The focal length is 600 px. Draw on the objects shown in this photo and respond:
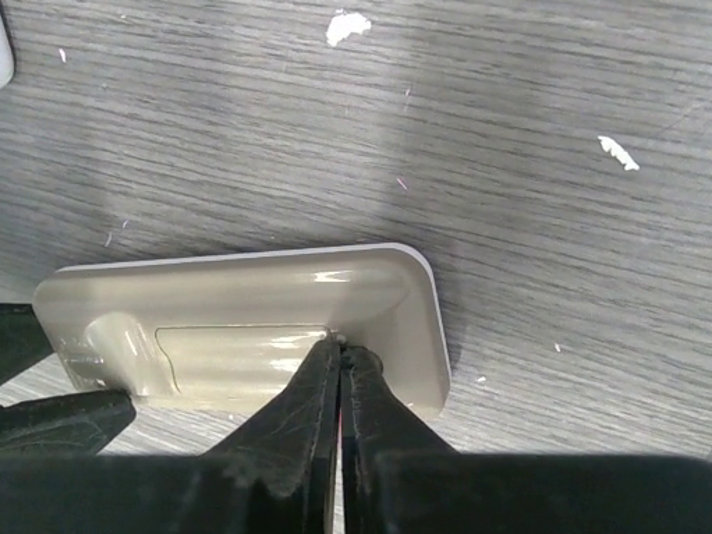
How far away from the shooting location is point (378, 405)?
101 mm

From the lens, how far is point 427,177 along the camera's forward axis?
0.474ft

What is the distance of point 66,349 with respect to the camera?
0.189 metres

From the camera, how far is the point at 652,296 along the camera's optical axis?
0.138 m

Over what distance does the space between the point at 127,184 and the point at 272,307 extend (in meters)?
0.061

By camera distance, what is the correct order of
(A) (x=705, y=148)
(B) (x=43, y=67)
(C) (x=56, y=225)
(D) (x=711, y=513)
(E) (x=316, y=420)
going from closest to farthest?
(D) (x=711, y=513), (E) (x=316, y=420), (A) (x=705, y=148), (B) (x=43, y=67), (C) (x=56, y=225)

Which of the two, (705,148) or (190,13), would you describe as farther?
(190,13)

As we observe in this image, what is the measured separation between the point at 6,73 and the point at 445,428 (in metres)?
0.161

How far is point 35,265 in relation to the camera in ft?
0.690

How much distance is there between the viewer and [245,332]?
0.162m

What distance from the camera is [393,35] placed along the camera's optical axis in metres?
0.132

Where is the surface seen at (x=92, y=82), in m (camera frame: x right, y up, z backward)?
(-0.072, 0.050, -0.166)

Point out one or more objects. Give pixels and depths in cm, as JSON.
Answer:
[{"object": "remote", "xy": [230, 324], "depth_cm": 16.2}]

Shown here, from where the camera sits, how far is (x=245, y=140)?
157 mm

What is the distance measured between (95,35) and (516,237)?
0.120 m

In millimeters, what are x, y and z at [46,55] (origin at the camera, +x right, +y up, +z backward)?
(-85, 58, -167)

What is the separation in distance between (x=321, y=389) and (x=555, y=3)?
0.285ft

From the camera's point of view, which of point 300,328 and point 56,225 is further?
point 56,225
